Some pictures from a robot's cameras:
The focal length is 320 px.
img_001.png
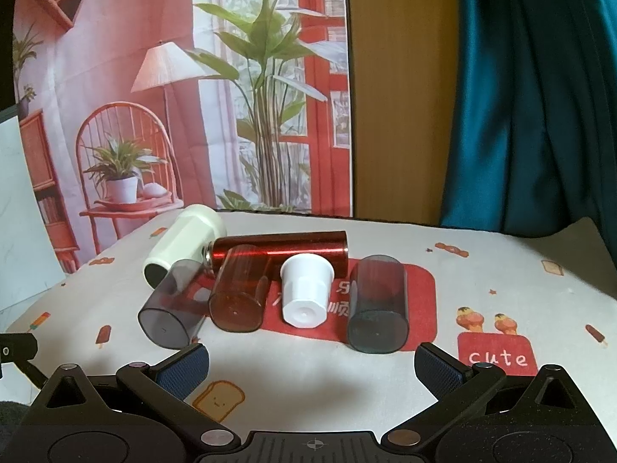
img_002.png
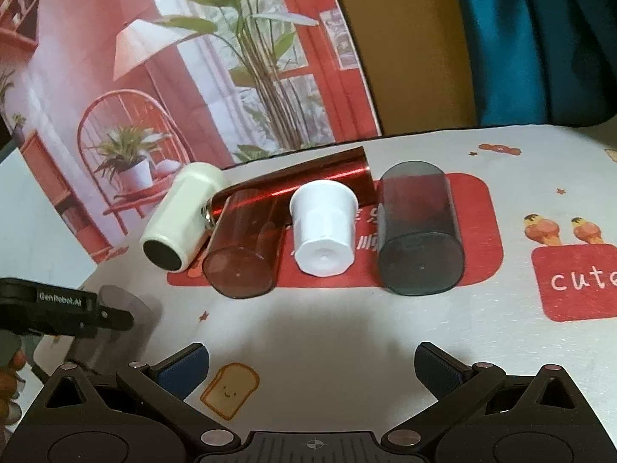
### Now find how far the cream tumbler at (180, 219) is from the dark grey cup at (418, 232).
27.0 centimetres.

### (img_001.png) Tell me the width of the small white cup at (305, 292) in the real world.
5.5 centimetres.

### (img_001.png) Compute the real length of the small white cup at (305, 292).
8.6 centimetres.

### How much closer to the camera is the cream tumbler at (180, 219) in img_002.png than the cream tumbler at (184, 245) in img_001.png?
6.8 centimetres.

